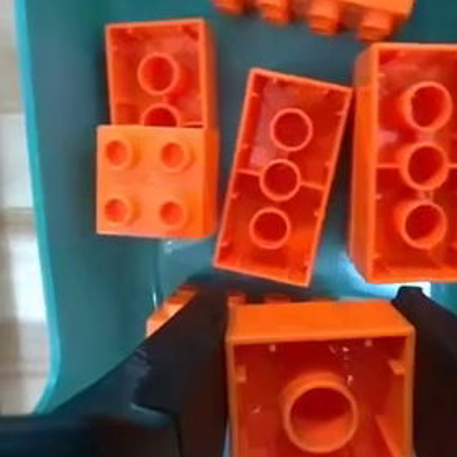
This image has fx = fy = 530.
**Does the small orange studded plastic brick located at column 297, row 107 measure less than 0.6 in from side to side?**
No.

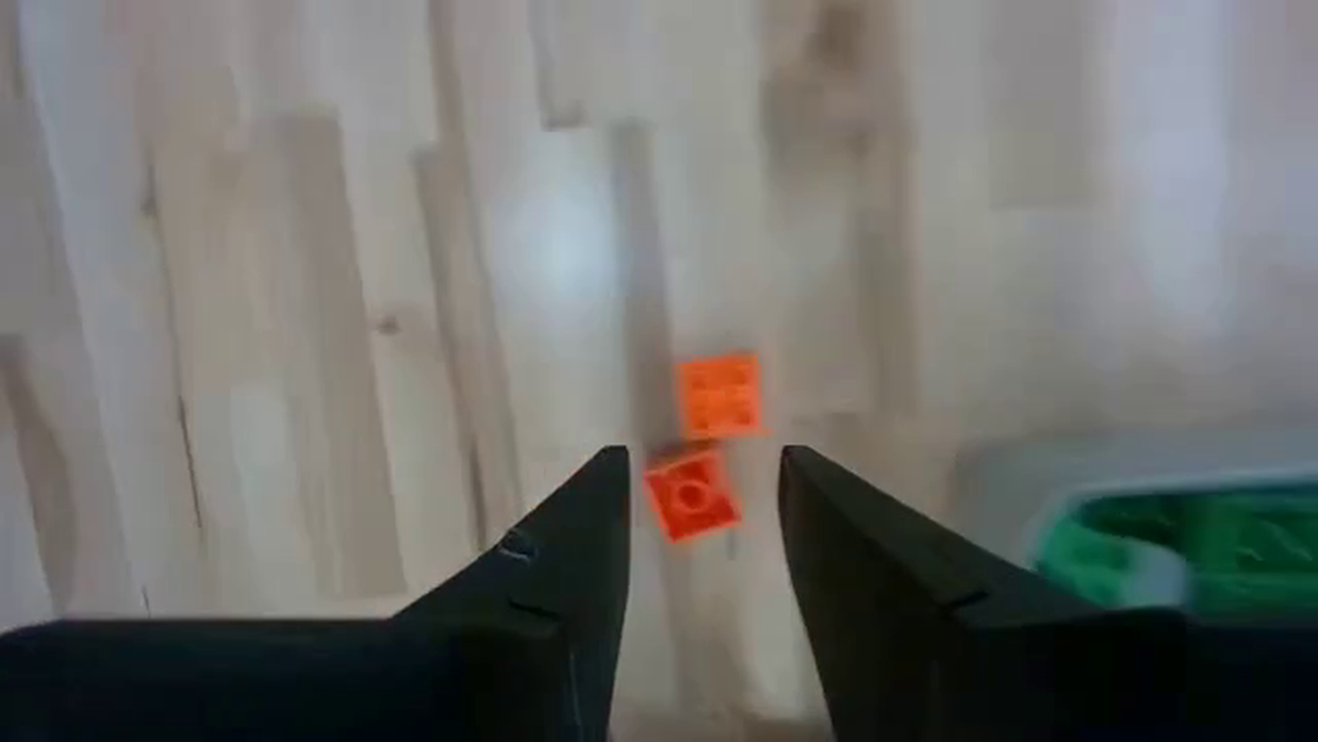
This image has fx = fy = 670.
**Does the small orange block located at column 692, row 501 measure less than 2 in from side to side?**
Yes.

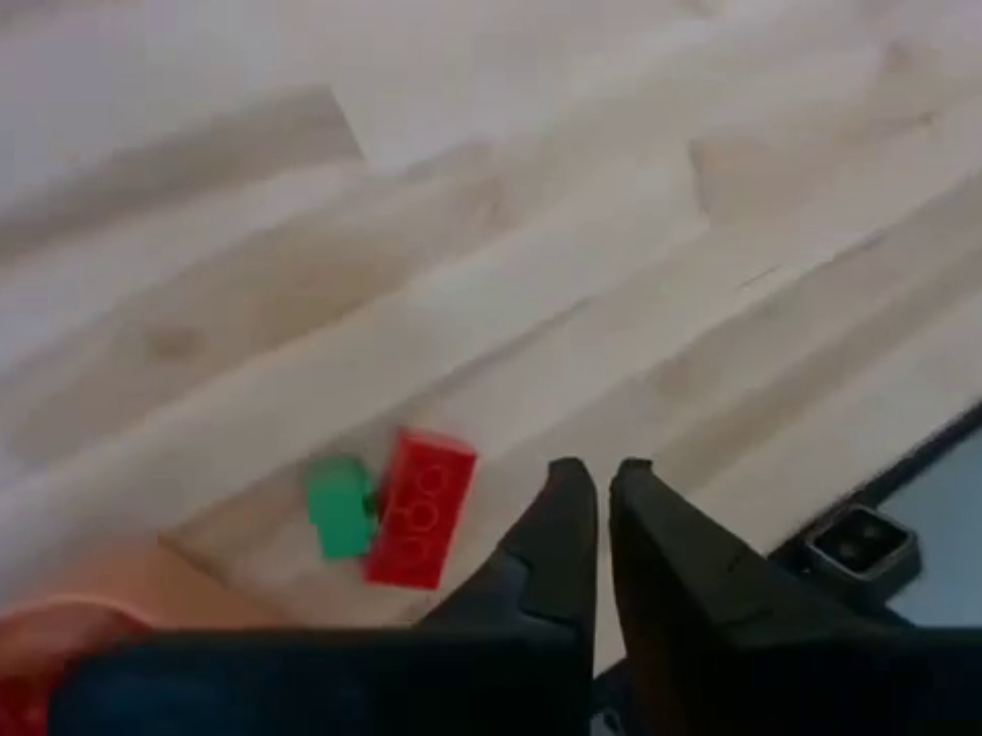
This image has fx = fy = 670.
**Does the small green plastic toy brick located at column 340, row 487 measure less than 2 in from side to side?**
Yes.

